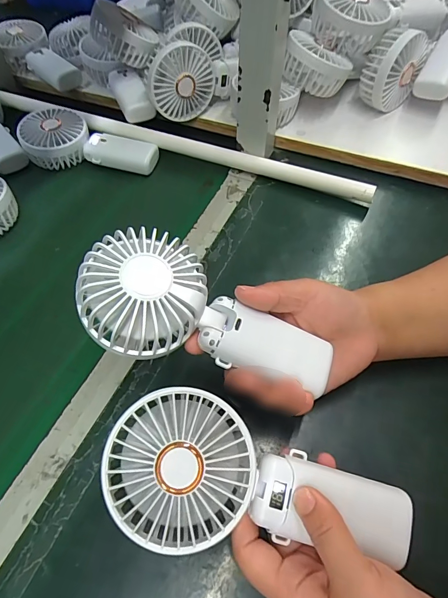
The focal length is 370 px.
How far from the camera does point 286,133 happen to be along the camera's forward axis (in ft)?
1.574

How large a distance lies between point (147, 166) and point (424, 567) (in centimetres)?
47.1

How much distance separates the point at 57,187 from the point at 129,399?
314mm

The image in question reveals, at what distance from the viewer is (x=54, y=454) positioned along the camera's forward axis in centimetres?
28.7

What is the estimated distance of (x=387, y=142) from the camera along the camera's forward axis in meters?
0.470

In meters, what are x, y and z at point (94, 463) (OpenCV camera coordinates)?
(-0.099, 0.125, 0.278)

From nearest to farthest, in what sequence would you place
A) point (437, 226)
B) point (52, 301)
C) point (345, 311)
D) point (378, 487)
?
point (378, 487)
point (345, 311)
point (52, 301)
point (437, 226)

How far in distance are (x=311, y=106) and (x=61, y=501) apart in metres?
0.529

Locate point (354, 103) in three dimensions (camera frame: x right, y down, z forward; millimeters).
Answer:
(180, -271, 524)

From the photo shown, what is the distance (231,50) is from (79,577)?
58.4cm

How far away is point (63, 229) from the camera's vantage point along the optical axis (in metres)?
0.436

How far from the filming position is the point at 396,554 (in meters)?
0.217

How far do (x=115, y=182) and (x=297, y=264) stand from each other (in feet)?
0.871

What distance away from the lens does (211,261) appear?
38.9cm

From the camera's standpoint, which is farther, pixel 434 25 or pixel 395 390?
pixel 434 25

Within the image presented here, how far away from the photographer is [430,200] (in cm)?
44.7

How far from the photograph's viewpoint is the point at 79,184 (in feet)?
1.567

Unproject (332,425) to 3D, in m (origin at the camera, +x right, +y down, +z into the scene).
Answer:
(0.086, 0.101, 0.300)

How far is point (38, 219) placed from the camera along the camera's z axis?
0.444 meters

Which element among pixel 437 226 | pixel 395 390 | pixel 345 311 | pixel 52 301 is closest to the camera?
pixel 345 311

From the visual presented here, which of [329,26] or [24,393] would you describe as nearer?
[24,393]

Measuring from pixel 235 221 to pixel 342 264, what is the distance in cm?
12.5

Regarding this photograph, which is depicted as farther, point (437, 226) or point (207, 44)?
point (207, 44)
